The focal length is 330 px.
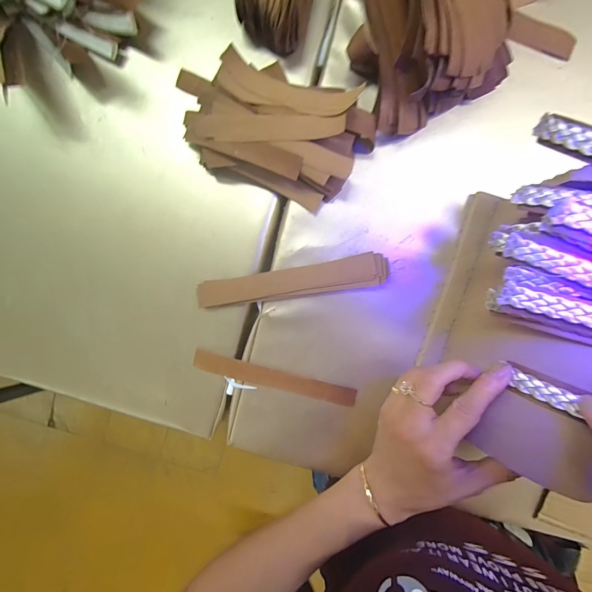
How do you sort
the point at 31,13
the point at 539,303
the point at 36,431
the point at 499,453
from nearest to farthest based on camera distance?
the point at 539,303 → the point at 499,453 → the point at 31,13 → the point at 36,431

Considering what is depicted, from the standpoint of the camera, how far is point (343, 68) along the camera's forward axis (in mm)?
289

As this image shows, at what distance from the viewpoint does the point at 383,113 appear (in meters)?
0.270

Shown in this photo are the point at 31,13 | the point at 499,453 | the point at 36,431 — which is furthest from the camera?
the point at 36,431

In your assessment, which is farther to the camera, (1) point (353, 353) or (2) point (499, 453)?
(1) point (353, 353)

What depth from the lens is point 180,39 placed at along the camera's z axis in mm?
297

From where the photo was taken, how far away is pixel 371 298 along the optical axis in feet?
1.017

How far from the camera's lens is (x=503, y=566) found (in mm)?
236

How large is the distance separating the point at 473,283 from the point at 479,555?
8.23 inches

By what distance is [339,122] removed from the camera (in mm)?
254

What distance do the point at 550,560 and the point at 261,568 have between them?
0.279m

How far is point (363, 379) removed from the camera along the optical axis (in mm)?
318

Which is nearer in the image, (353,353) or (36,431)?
(353,353)

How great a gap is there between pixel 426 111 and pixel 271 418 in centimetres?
31.6

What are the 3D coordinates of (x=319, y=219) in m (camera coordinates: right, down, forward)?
(0.022, -0.071, 0.306)

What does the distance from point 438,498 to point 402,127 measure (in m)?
0.293

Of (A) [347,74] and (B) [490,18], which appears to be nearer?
(B) [490,18]

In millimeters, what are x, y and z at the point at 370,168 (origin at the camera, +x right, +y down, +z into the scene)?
(68, -116, 297)

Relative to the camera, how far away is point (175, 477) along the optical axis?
43.36 inches

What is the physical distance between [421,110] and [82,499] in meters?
1.550

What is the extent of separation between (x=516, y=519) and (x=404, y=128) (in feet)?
1.274

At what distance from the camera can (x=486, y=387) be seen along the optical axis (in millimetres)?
224

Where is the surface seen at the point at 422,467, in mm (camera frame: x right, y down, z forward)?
(87, 118, 225)
